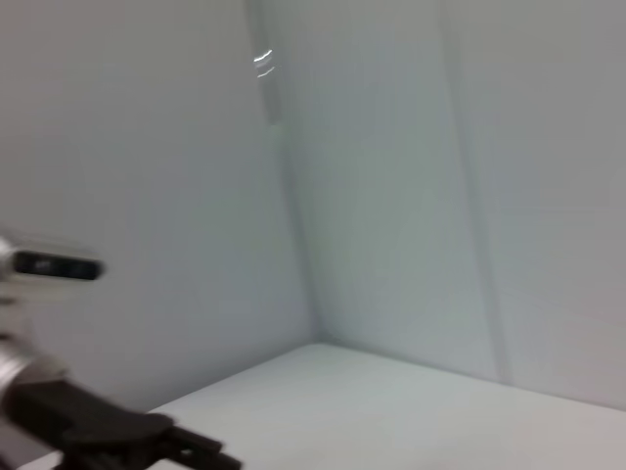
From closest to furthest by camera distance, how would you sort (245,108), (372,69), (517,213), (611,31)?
(611,31), (517,213), (372,69), (245,108)

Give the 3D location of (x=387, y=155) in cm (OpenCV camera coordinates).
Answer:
(7.9, -9.4, 68.3)

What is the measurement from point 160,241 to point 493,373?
462mm

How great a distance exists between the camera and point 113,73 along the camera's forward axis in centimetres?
78.1

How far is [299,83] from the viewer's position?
82.0cm

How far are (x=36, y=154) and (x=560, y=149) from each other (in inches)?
23.50

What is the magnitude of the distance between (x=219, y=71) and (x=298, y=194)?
0.209 m

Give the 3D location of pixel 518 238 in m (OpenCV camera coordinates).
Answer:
(0.182, 0.002, 0.545)

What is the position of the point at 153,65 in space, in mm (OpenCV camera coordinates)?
(-225, -232, 807)

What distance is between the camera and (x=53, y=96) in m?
0.743

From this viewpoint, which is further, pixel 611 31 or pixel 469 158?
pixel 469 158

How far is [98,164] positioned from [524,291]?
0.543 m

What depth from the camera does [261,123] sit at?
88.7cm

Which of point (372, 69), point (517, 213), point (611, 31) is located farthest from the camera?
point (372, 69)

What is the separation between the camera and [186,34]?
0.830 metres

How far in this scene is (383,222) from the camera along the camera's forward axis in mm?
715

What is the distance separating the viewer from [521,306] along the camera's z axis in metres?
0.557

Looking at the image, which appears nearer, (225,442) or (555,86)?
(555,86)

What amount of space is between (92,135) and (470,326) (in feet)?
1.716

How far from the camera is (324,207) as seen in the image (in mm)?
829

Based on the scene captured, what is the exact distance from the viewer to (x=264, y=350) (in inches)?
34.92

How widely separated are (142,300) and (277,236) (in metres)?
0.218

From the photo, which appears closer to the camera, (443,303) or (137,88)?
(443,303)
